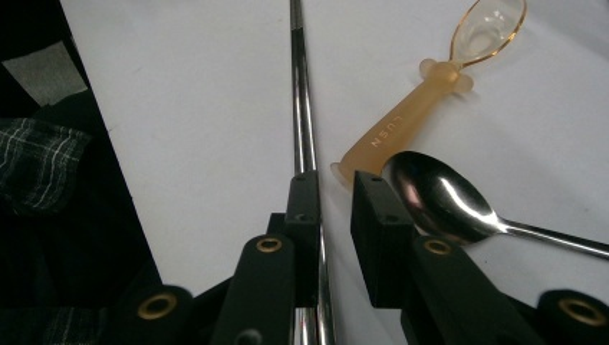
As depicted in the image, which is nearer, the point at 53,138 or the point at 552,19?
the point at 552,19

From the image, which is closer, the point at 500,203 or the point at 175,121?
the point at 500,203

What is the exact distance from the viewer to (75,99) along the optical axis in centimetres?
30.5

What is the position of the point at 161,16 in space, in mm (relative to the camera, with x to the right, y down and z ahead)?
(-102, -113, 222)

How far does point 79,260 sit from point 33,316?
0.045 metres

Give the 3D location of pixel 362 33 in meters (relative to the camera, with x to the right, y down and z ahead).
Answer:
(0.035, -0.082, 0.182)

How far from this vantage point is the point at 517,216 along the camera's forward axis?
12.5 centimetres

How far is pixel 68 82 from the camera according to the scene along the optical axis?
1160 mm

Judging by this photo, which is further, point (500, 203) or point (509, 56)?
point (509, 56)

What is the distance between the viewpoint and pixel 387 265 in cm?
7.1

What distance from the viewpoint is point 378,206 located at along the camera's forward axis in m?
0.077

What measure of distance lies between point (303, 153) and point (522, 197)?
0.096 metres

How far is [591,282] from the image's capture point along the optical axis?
4.41 inches

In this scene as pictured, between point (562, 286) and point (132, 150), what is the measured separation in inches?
8.17

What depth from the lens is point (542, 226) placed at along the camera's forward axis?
12.2cm

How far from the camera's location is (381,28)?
18.1cm

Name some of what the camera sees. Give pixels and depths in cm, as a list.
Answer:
- amber plastic baby spoon (422,108): 14.1 cm
- metal spoon (450,206): 12.0 cm

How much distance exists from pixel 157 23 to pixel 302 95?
0.131m
